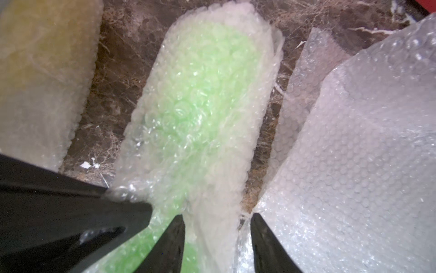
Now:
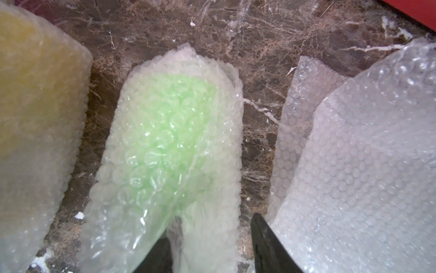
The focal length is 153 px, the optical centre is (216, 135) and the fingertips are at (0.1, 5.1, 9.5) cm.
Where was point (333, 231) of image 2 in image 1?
[324, 193]
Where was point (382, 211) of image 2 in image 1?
[368, 181]
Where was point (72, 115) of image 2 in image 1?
[83, 61]
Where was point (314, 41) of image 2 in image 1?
[325, 18]
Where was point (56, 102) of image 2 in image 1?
[69, 43]
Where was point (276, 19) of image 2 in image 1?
out of view
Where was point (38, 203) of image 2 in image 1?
[48, 142]
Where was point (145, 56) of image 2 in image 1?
[157, 12]
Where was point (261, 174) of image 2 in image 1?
[263, 140]
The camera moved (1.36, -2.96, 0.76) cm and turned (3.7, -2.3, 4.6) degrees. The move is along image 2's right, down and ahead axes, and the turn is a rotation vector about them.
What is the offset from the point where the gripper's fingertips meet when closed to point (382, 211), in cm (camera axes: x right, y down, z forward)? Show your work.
In image 1: (368, 181)
Lens distortion: small
Without the rotation = (368, 181) rotated by (-3.7, 2.3, -4.6) degrees = (388, 181)
Disparity in y = 181 - 211 = -30 px
Pixels from centre = 181 - 135 = 46 px
Depth = (focal length · move down - pixels from centre · move ahead) / disparity = (153 · (-2.96) - 46 · 0.76) / (-30) = (-452.88 - 34.96) / (-30) = -487.84 / (-30) = 16.3 cm
Right of the camera ≈ 17.8 cm
Down from the camera ≈ 7.6 cm
Offset = (right, down, depth) - fingertips = (17.8, 7.6, 16.3) - (0.1, 5.1, 9.5) = (17.7, 2.5, 6.8) cm
Between the fingers? no
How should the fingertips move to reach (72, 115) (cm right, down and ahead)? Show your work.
In image 1: (83, 61)
Lens distortion: small, but non-square pixels can throw off triangulation
Depth by eye ≈ 15.4 cm
Right of the camera ≈ -14.6 cm
Down from the camera ≈ -1.9 cm
Offset = (right, down, depth) - fingertips = (-14.6, -1.9, 15.4) - (0.1, 5.1, 9.5) = (-14.7, -7.0, 5.9) cm
Between the fingers? no
